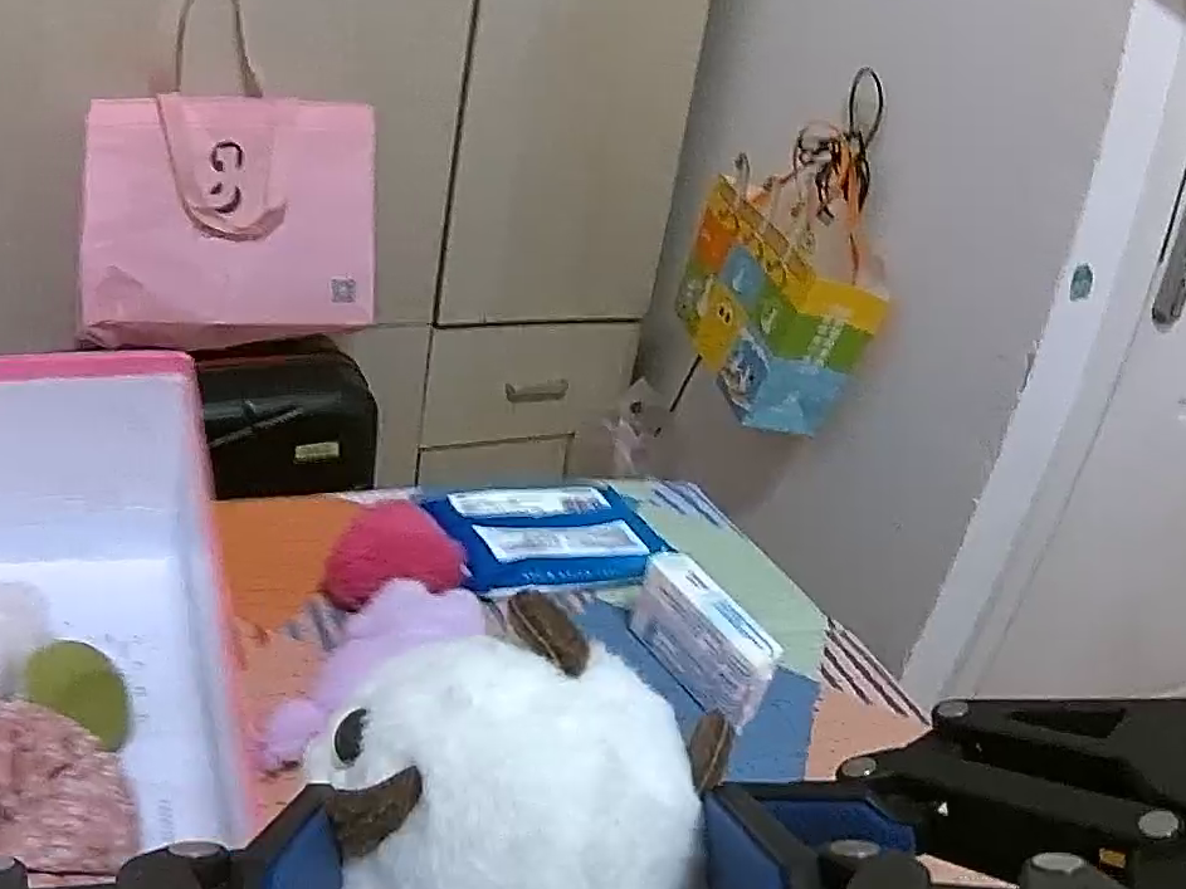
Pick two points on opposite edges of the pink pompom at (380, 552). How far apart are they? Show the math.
True size ~ 6.0 cm
Opposite edges: (325, 564), (451, 538)
Size in pixels = sqrt((451 - 325)**2 + (564 - 538)**2) = 129 px
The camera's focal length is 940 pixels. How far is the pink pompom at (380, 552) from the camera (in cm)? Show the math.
Depth = focal length * true size / size in pixels = 940 * 6.0 / 129 = 43.7 cm
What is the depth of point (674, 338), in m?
1.34
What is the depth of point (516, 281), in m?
1.24
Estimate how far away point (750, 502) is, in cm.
122.7
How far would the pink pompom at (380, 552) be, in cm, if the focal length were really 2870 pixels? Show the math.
Depth = focal length * true size / size in pixels = 2870 * 6.0 / 129 = 133.5 cm
